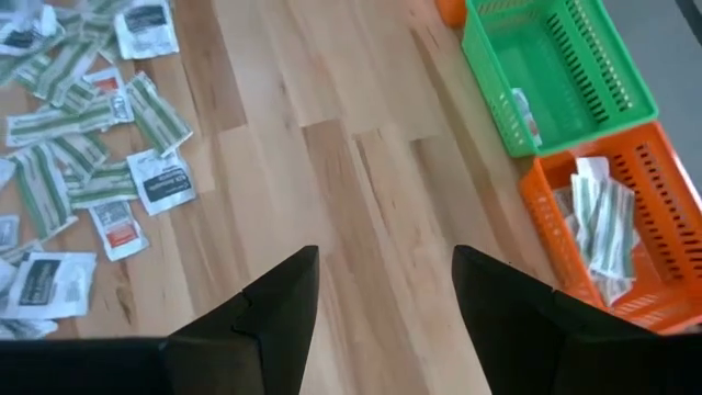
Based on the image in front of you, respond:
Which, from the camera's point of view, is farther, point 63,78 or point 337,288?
point 63,78

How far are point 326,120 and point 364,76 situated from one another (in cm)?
5.8

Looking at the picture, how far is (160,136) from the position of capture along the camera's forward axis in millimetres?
318

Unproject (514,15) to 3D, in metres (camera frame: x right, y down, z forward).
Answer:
(0.150, -0.174, 0.337)

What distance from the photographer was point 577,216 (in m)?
0.292

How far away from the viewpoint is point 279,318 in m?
0.067

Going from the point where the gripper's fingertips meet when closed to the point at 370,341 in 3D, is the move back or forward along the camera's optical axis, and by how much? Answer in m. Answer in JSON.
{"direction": "forward", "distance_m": 0.185}

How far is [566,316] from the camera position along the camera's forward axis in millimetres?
63

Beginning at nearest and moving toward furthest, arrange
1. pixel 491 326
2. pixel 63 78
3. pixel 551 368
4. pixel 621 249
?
1. pixel 551 368
2. pixel 491 326
3. pixel 621 249
4. pixel 63 78

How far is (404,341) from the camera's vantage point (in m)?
0.295

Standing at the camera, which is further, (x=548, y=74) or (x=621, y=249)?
(x=548, y=74)

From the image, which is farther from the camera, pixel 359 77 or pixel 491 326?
pixel 359 77

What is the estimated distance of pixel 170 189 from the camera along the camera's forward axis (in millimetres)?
310

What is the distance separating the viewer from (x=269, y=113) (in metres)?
0.331

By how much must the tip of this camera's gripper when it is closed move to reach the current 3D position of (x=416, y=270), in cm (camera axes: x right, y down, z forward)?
(4.0, 4.4, 19.9)

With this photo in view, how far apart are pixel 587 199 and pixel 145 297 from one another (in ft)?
1.245

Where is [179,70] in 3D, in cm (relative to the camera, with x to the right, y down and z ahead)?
(-16.9, -12.0, 33.5)

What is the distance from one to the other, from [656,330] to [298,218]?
0.926 feet

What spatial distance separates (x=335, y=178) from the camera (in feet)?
1.054

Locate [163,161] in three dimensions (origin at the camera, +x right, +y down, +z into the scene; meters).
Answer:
(-0.171, -0.032, 0.312)

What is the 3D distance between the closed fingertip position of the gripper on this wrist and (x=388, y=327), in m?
0.209

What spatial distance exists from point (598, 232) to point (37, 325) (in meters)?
0.456

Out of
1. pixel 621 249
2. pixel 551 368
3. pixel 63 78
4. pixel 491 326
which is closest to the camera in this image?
pixel 551 368

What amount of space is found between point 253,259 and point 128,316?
110mm

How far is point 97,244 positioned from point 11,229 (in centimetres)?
7.1

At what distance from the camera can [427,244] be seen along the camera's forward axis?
0.313 m

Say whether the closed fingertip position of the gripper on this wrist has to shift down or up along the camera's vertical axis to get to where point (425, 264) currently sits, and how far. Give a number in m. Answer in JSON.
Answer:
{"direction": "down", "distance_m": 0.040}
